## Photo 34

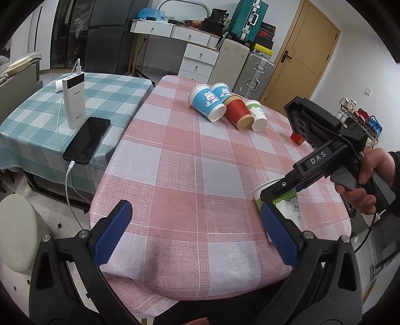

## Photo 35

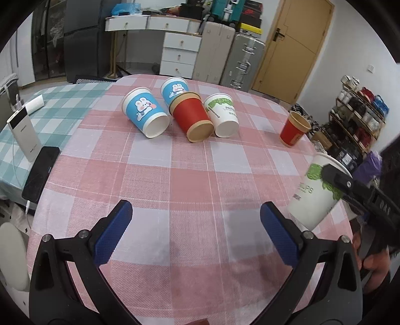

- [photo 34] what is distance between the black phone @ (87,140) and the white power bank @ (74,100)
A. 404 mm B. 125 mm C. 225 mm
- B.
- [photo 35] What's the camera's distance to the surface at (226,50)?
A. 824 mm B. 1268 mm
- B.
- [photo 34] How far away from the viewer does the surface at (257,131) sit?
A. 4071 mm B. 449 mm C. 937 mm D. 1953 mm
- B.
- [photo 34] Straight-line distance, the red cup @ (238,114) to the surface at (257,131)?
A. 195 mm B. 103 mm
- B.
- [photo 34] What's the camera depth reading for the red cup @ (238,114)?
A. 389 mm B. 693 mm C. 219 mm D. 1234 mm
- A.
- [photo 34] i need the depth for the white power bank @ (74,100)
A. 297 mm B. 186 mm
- A.
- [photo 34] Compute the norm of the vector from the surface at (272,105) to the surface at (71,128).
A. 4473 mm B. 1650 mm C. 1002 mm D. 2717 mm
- D.
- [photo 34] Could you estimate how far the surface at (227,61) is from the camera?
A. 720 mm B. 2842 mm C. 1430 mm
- C.
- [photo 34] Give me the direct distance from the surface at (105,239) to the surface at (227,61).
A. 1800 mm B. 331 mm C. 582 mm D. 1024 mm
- A.
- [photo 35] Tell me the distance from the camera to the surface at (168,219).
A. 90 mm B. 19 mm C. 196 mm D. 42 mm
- C.
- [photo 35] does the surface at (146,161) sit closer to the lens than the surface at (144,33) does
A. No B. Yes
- B.
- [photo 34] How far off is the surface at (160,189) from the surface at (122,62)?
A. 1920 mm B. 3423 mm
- A.
